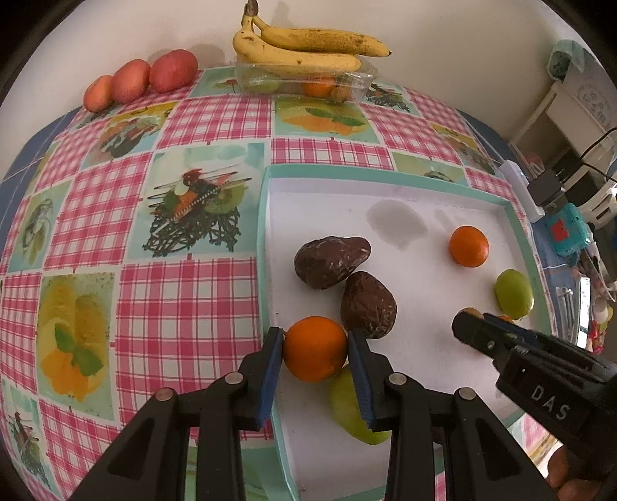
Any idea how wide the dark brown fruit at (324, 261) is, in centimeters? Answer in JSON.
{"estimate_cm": 2.8}
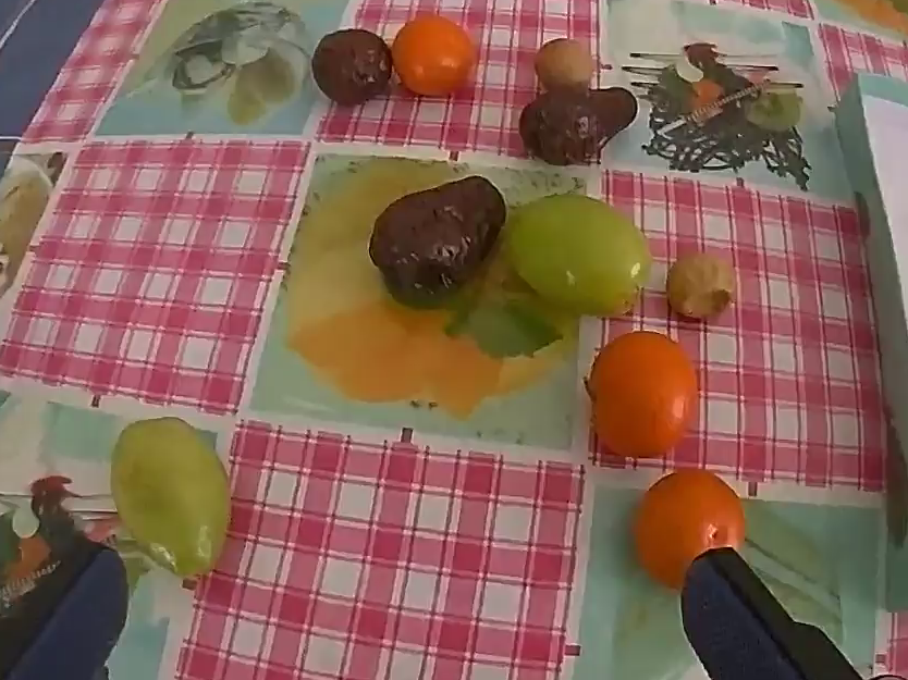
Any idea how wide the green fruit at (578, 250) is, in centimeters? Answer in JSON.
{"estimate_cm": 4.9}
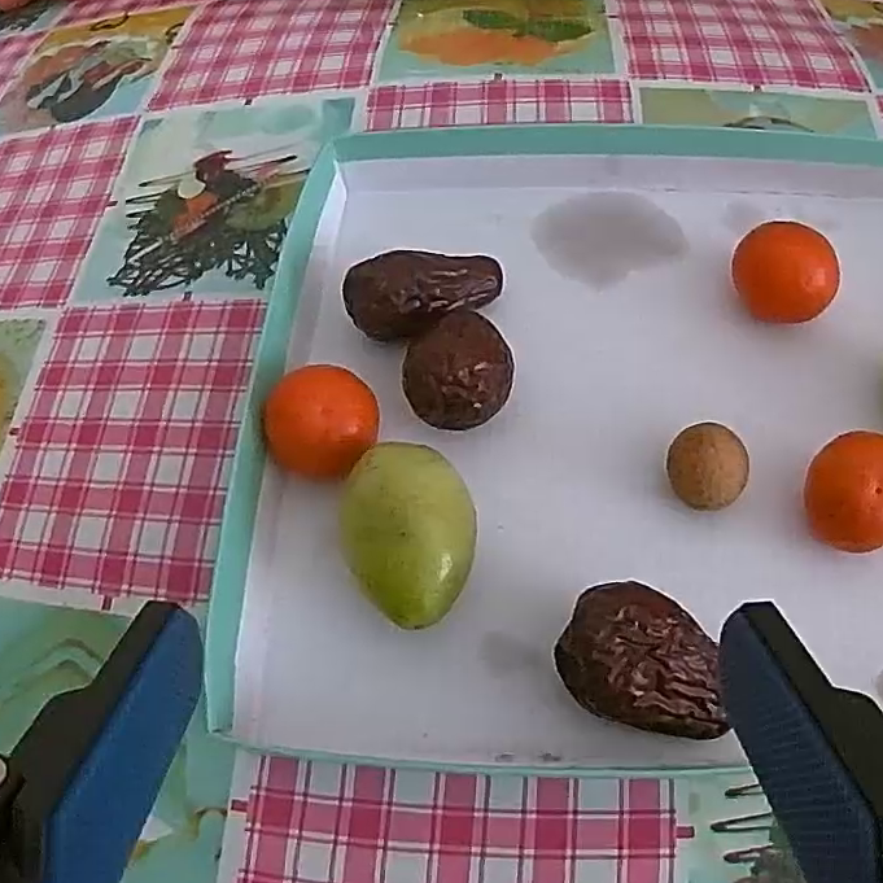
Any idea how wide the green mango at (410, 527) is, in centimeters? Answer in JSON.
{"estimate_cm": 3.6}
